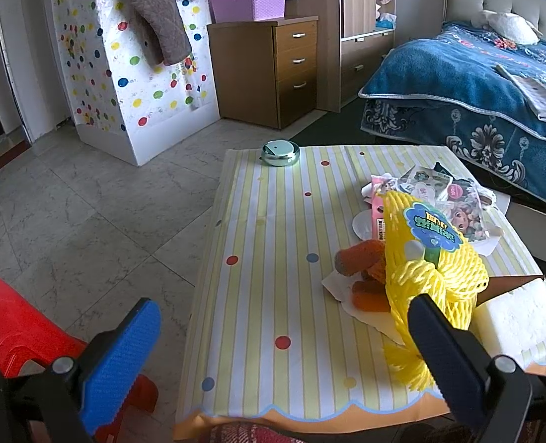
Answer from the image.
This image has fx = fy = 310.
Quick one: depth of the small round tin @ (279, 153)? Around 52.0 cm
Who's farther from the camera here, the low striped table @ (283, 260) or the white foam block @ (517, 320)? The low striped table
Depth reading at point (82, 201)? Around 126.6 cm
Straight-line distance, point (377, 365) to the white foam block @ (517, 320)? Around 15.5 cm
